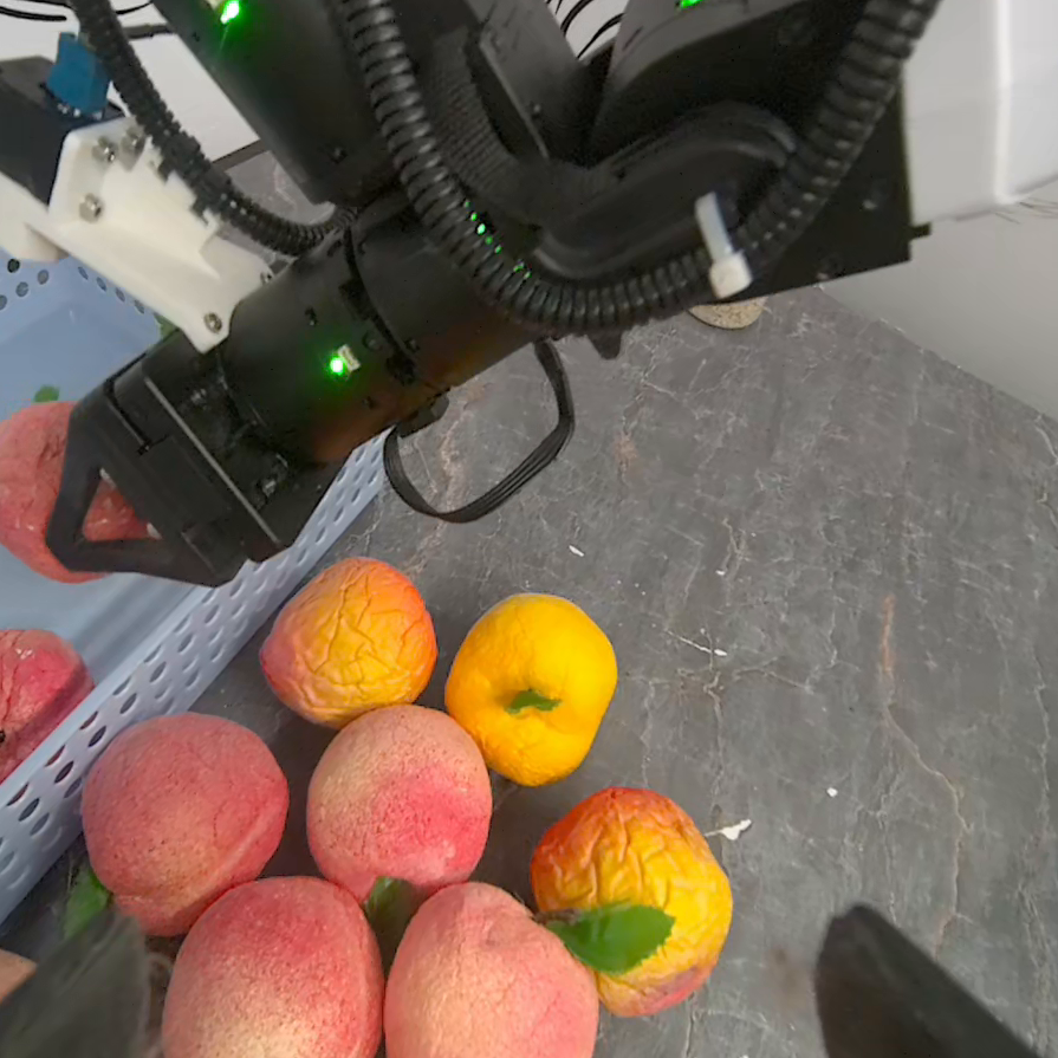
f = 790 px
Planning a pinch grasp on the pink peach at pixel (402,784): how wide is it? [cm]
6.5 cm
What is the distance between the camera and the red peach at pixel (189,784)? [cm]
27.0 cm
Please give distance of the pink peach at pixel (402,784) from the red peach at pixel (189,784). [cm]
7.2 cm
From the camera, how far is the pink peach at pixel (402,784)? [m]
0.277 m
